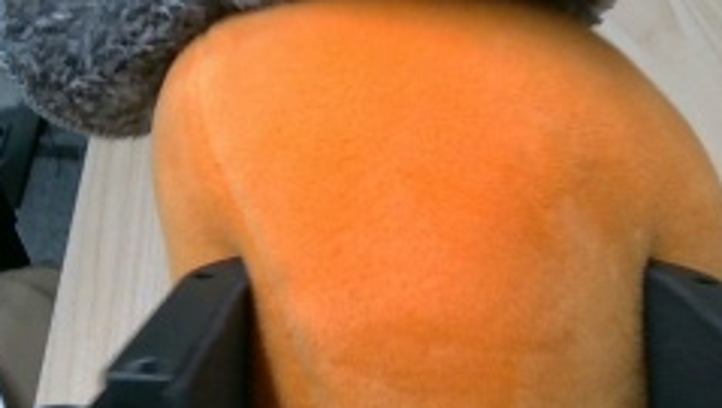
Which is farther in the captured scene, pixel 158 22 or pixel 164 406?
pixel 158 22

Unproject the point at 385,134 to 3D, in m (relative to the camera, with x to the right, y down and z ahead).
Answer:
(0.003, -0.009, 0.088)

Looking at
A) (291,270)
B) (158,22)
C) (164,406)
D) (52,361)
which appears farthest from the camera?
(52,361)

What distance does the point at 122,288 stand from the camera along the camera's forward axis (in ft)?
0.738

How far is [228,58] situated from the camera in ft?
0.335

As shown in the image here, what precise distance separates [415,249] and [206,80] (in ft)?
0.130

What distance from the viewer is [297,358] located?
0.256 ft

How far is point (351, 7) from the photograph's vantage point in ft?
0.371

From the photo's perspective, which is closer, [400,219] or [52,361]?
[400,219]

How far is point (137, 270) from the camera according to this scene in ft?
0.753

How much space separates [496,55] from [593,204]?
25mm

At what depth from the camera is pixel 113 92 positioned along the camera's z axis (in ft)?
0.453

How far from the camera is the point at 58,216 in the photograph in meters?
1.240

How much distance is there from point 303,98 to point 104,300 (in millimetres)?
160

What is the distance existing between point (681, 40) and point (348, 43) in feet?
0.746

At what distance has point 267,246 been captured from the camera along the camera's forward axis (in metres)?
0.084

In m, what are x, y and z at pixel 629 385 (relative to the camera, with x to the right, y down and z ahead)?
(0.035, 0.024, 0.083)

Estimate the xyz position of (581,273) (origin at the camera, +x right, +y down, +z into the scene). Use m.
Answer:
(0.028, 0.009, 0.083)

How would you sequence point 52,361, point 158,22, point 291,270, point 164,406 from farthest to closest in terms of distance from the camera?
point 52,361
point 158,22
point 291,270
point 164,406

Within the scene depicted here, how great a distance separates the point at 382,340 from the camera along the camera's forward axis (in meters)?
0.077

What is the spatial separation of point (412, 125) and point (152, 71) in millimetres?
67
